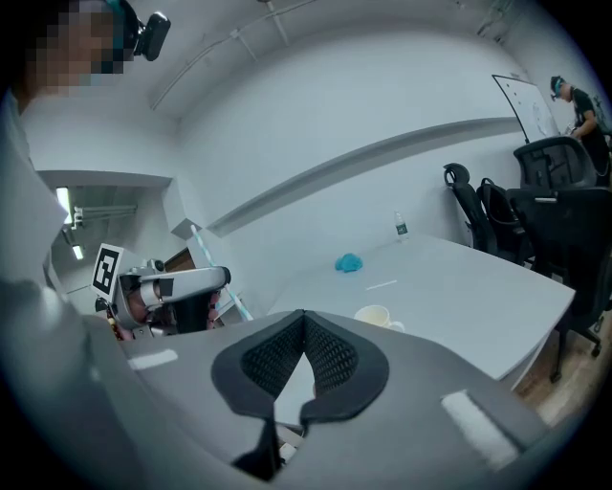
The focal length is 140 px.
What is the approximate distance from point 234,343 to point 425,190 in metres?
1.468

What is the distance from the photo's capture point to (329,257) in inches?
49.07

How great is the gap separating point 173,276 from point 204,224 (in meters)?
1.577

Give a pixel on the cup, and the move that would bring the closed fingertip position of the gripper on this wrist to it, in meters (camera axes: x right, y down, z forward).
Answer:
(376, 315), offset (0.177, 0.127, 0.207)

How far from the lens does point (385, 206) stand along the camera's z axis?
1.083m

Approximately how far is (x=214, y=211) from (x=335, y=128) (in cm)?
133.1

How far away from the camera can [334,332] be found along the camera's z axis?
0.073 metres

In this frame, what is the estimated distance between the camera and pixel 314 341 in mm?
87

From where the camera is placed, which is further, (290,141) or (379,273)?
(290,141)

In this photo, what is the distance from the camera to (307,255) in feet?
4.223

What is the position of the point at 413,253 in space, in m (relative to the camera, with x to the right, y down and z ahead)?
(0.564, 0.058, 0.663)

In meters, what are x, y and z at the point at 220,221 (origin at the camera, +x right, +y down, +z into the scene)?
(-0.908, -0.217, 1.386)

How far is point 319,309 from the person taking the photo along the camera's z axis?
557mm

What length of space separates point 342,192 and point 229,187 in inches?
40.32

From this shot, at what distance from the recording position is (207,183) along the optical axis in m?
1.271

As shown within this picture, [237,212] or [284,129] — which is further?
[237,212]

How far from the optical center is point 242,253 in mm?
1448

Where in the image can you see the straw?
[206,256]

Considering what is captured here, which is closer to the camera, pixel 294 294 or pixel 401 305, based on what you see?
pixel 401 305
